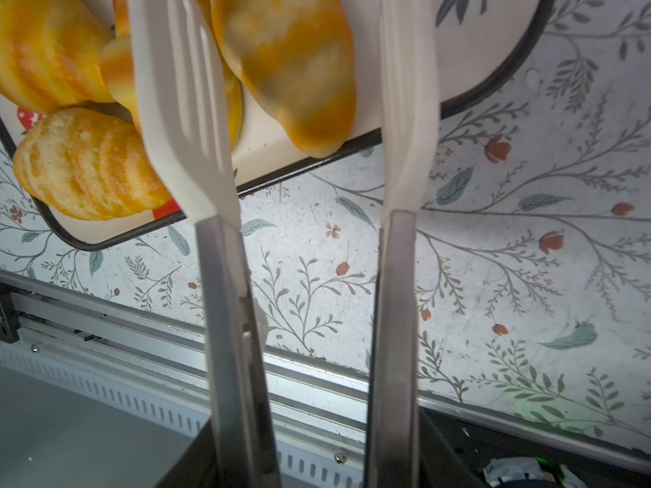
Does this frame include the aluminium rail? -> Yes
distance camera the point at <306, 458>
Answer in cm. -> 25.1 cm
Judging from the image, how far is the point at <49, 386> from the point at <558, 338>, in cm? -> 51.3 cm
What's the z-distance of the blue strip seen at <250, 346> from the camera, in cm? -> Blue strip not found
